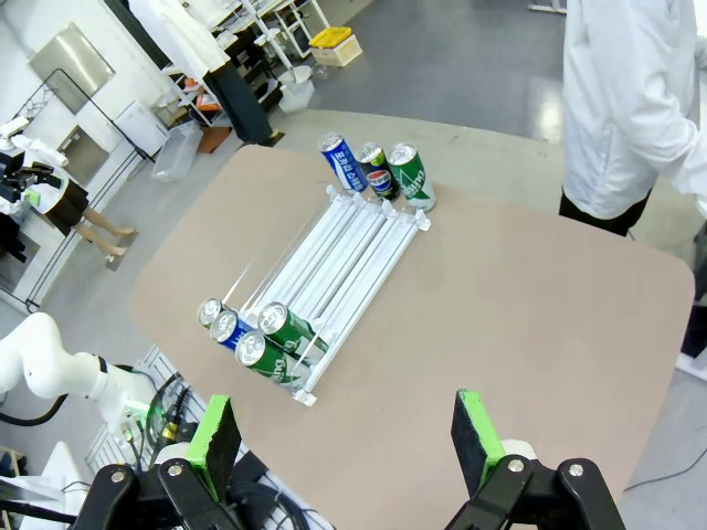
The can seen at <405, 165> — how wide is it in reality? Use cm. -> Around 5 cm
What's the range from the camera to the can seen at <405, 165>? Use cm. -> Around 63 cm
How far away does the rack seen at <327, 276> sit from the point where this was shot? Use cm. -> Around 73 cm
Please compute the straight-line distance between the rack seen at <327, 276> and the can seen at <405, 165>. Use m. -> Around 0.25 m
